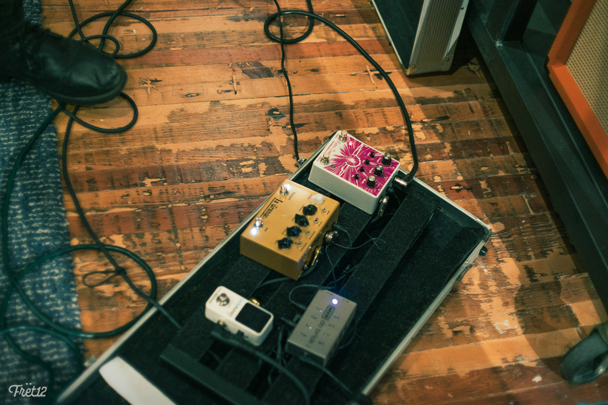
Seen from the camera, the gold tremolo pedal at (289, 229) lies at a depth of 1.1 metres.
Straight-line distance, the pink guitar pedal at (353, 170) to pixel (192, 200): 0.3 metres.
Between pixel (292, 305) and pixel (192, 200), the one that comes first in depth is pixel (292, 305).
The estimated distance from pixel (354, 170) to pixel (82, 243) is 0.4 metres.
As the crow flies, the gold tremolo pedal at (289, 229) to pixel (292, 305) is 0.1 metres.
